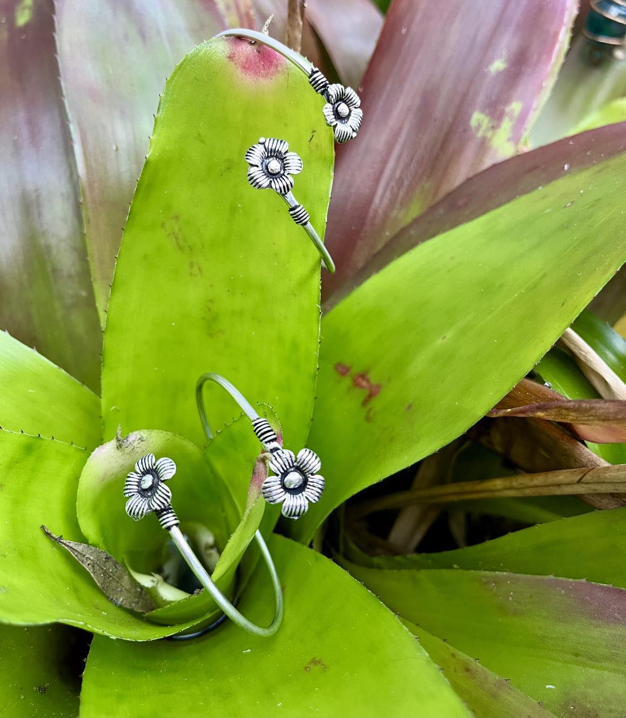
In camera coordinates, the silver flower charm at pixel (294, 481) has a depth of twenty centimetres.
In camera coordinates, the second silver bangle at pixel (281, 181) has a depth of twenty-two centimetres.
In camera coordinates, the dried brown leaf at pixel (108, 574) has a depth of twenty-three centimetres.
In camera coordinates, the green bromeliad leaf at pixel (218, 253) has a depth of twenty-five centimetres.
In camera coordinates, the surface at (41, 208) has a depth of thirty centimetres.
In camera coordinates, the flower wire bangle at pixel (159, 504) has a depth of twenty-one centimetres.
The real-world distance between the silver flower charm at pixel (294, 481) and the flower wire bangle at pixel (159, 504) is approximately three centimetres.
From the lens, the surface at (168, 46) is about thirty centimetres away.
